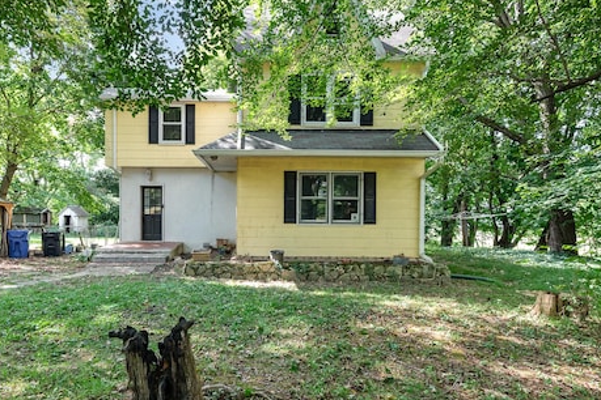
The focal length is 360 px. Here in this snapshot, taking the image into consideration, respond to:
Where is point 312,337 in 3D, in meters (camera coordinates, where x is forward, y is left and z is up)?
(4.15, -0.12, -1.64)

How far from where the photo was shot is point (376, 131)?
9526 mm

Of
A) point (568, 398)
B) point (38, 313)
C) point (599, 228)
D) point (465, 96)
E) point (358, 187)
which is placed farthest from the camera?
point (599, 228)

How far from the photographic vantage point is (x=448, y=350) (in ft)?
13.2

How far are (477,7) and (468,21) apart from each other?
0.55m

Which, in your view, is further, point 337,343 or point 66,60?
point 66,60

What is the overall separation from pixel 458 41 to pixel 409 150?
95.1 inches

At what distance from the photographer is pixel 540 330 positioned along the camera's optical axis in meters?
4.98

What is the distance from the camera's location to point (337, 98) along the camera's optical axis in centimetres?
744

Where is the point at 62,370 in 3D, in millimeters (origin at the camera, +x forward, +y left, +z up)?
(2931, 2193, -1572)

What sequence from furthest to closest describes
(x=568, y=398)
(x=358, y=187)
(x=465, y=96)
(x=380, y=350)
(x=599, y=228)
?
(x=599, y=228), (x=358, y=187), (x=465, y=96), (x=380, y=350), (x=568, y=398)

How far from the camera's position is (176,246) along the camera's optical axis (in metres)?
10.7

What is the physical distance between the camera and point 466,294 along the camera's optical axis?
23.2 ft

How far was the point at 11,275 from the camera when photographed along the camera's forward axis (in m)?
7.66

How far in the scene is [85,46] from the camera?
7757 mm

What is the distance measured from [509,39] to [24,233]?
13.3 metres

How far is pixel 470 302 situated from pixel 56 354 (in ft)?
20.4

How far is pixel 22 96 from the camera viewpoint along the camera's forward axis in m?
12.5

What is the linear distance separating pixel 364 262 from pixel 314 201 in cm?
188

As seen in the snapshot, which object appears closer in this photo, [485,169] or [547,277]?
[547,277]

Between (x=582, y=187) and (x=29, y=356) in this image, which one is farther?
(x=582, y=187)

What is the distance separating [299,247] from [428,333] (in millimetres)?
4551

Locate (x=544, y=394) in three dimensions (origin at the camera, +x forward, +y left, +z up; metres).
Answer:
(3.16, -2.03, -1.65)
